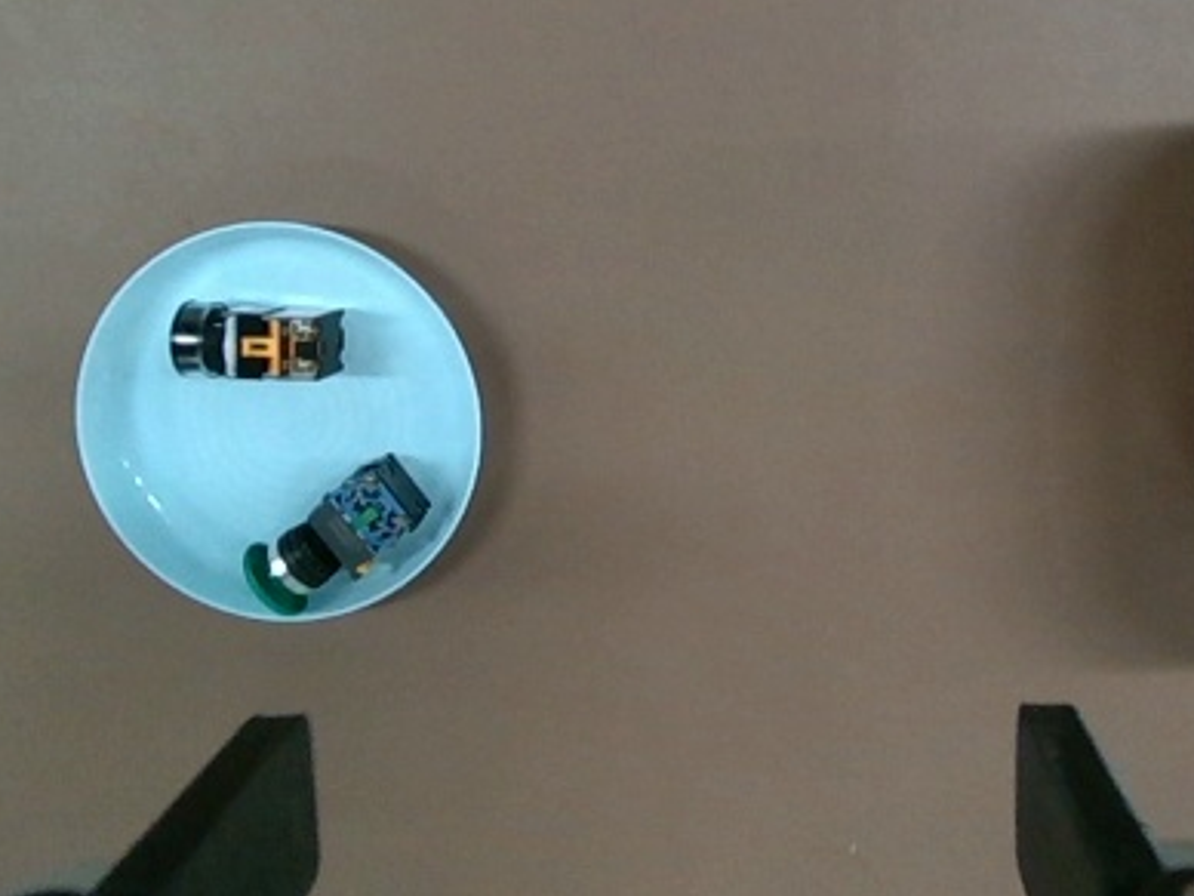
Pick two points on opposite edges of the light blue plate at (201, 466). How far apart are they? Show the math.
Physical span ≈ 18.3 cm
Edges: (78, 421), (478, 421)
Span in the image = 478 − 78 = 400 px
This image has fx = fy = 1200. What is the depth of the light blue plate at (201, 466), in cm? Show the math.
Depth = focal length × physical span ÷ span in the image = 1200 × 18.3 ÷ 400 = 54.9 cm
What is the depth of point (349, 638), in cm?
57.2
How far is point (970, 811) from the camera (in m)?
0.577
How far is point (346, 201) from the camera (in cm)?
54.8
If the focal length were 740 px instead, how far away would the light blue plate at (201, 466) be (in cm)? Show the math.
Depth = focal length × physical span ÷ span in the image = 740 × 18.3 ÷ 400 = 33.9 cm
